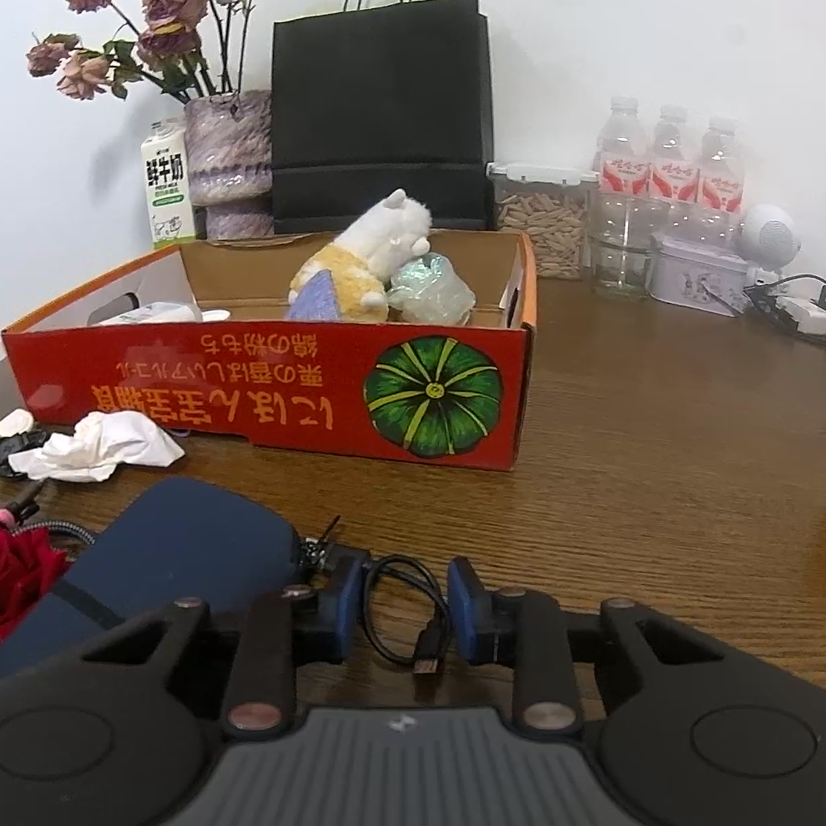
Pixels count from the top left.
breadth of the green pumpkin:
5.6 centimetres
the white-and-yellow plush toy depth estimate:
33.2 centimetres
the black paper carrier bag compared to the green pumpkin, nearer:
the green pumpkin
